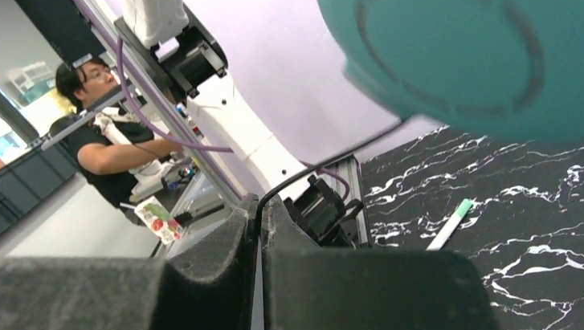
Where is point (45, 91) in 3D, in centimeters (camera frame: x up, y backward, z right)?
(57.7, -260.9, -192.4)

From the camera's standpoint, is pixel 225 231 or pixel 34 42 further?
pixel 34 42

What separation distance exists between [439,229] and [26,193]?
2.400 metres

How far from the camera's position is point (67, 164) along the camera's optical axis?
235.1cm

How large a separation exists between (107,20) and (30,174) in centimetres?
196.4

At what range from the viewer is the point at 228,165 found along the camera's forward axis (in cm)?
80.2

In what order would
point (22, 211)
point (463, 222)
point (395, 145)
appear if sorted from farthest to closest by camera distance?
point (22, 211)
point (395, 145)
point (463, 222)

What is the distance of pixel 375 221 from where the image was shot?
1.900ft

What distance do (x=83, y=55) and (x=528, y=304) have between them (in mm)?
958

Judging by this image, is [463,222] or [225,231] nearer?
[225,231]

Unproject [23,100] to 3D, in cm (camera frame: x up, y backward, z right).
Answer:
(47.6, -247.0, -198.9)

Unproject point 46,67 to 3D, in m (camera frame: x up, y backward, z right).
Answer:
(0.779, -2.655, -1.954)

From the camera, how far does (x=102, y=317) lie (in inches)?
1.16

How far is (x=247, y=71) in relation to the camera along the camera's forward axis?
707 millimetres

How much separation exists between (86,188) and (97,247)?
1.394 ft

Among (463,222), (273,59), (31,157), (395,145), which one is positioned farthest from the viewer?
(31,157)

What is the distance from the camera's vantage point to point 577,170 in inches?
17.81

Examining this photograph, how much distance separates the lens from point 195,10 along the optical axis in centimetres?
65.4

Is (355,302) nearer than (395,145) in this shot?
Yes

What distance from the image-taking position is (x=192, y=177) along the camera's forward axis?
4.251ft

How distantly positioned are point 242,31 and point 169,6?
30.5 cm

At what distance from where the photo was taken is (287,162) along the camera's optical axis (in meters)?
0.461

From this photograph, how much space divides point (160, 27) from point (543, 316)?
50.2 cm
